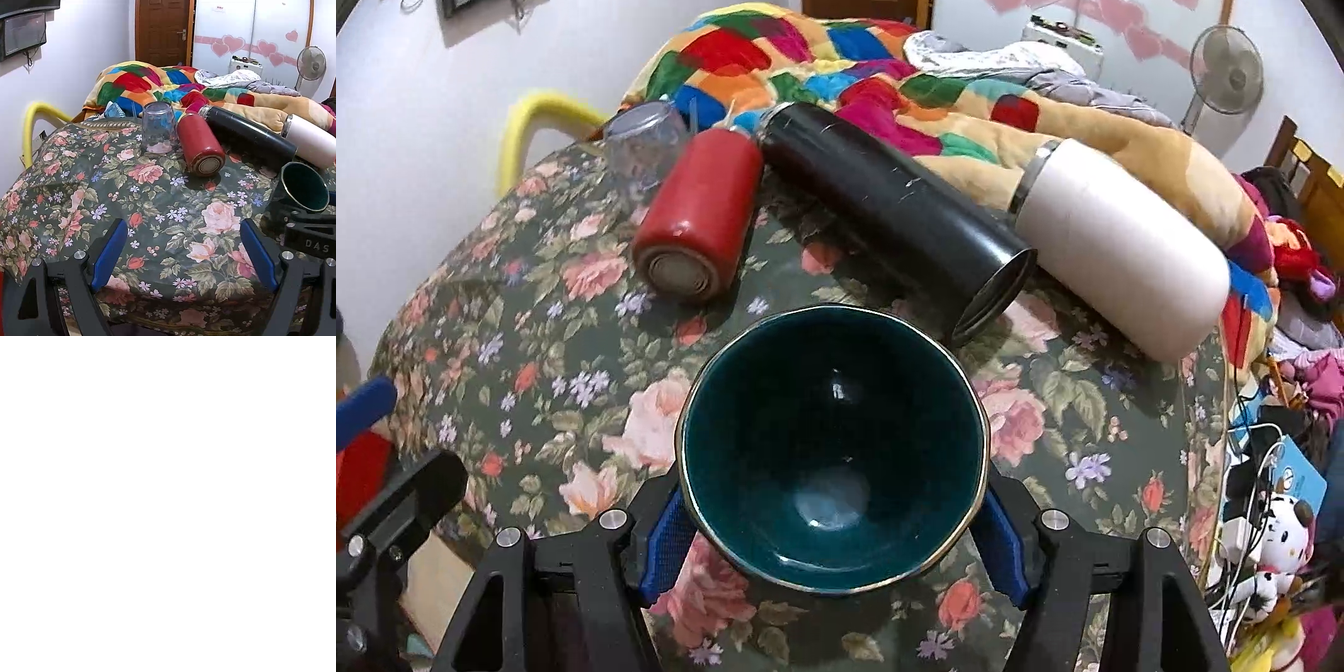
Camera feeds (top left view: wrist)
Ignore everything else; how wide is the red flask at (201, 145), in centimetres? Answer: 5.7cm.
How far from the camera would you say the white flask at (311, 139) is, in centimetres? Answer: 26.9cm.
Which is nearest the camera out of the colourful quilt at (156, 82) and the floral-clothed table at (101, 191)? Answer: The floral-clothed table.
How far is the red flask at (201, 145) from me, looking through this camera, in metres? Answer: 0.245m.
